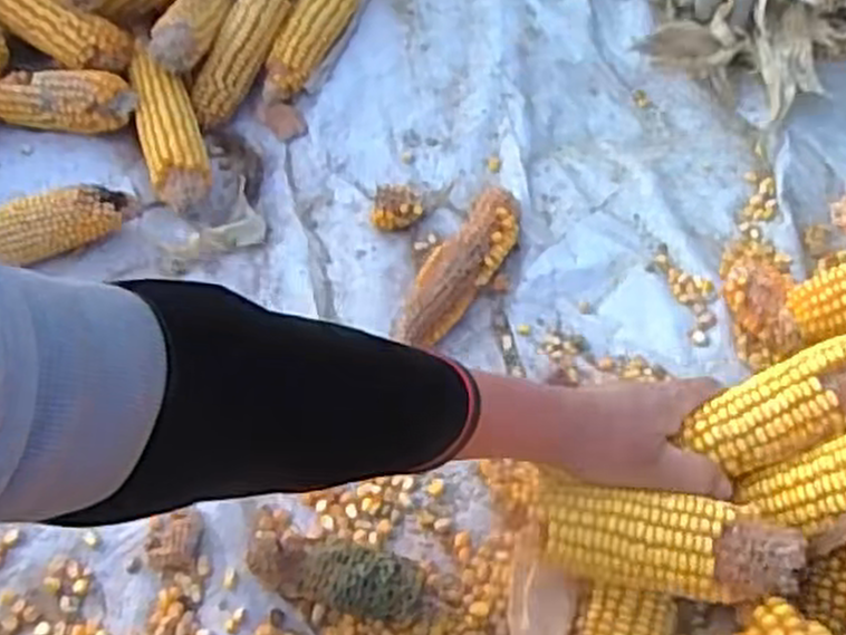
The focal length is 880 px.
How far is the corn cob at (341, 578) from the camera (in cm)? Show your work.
Edge pixels: (250, 563), (433, 594)
Actual size ≈ 11.0 cm
Size in pixels = √((433 − 250)² + (594 − 563)²) = 186 px
Depth = focal length × actual size / size in pixels = 880 × 11.0 / 186 = 52.0 cm
